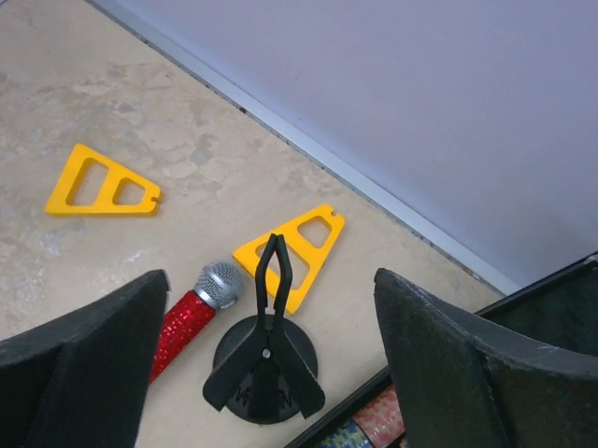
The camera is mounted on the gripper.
* **the spot at (116, 47) camera range (centimetres):** 56.2
* **front-most of the spot at (3, 404), the spot at (236, 316):** spot at (3, 404)
* **distance camera to the spot at (247, 296) (centimetres):** 45.1
* **farther object (the spot at (131, 27) | the spot at (399, 126)):** spot at (131, 27)
* **the spot at (389, 149) depth estimate (centimetres):** 46.6
